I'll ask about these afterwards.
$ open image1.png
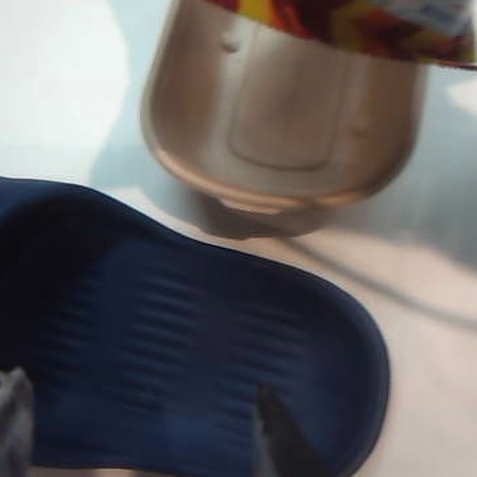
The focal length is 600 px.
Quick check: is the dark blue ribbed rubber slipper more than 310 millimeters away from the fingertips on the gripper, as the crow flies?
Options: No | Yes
No
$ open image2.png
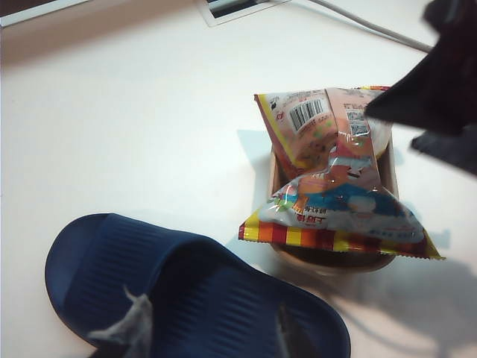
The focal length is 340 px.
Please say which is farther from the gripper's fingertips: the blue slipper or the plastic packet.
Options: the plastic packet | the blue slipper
the blue slipper
